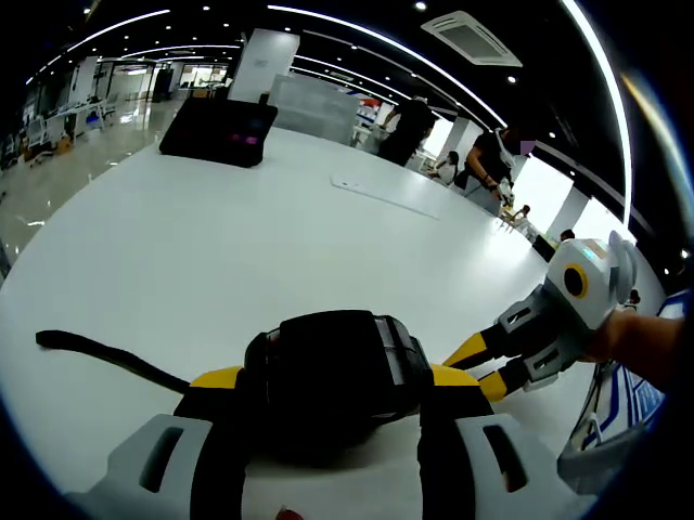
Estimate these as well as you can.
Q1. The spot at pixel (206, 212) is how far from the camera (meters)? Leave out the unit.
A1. 0.244

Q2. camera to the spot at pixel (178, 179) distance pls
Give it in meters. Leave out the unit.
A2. 0.282

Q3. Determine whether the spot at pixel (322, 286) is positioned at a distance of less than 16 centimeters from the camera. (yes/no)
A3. no

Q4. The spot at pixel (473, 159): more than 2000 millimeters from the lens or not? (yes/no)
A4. no

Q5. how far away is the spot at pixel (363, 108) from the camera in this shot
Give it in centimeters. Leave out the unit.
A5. 534.6

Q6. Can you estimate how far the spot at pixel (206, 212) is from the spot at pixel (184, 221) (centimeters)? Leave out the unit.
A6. 3.2

